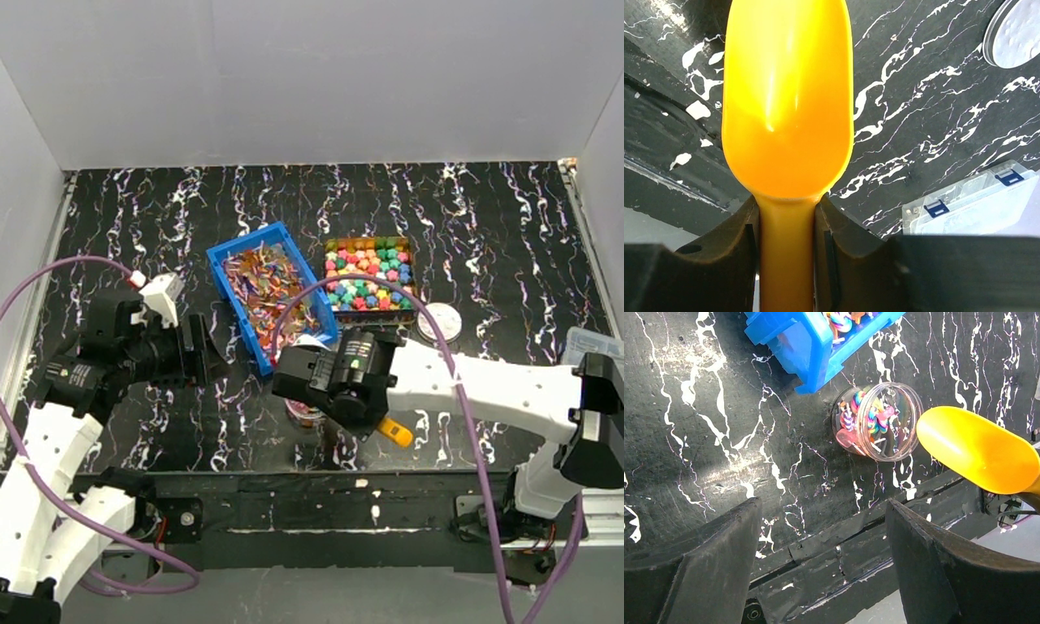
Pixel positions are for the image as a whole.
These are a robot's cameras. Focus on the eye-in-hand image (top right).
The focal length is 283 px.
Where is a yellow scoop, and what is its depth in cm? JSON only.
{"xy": [787, 98], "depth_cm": 13.8}
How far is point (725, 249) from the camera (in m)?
0.073
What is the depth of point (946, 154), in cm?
39.1
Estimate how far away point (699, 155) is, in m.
0.287
